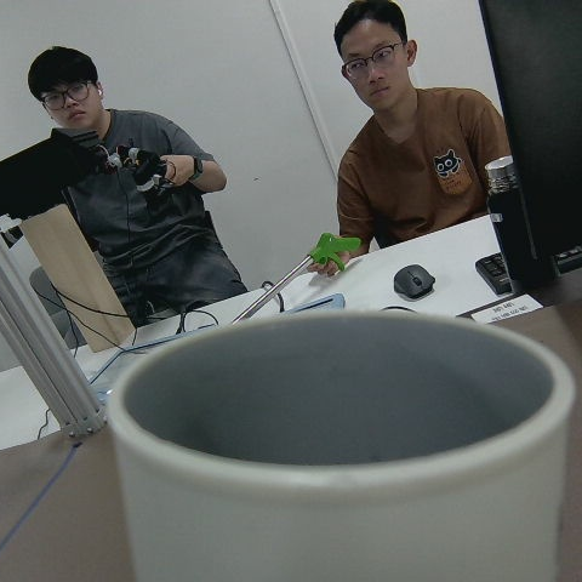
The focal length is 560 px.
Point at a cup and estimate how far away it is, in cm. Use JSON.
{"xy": [351, 486], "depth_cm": 7.6}
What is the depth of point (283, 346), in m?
0.138
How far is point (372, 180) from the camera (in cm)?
158.2
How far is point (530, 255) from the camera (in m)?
0.797
